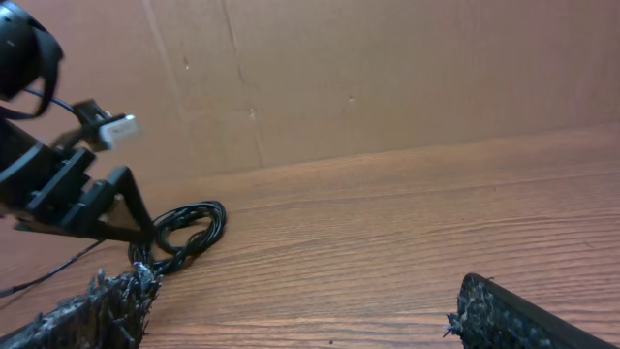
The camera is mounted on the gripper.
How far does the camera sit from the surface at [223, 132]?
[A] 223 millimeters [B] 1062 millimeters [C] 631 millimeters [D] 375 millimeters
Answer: C
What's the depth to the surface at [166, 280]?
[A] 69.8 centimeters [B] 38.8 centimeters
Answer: B
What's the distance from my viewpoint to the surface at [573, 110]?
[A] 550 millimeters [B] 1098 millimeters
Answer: A
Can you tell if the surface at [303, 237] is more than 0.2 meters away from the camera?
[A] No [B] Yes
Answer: B
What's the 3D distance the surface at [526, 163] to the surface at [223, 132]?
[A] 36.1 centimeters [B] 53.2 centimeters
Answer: B
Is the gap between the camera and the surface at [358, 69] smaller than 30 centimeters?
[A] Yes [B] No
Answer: B
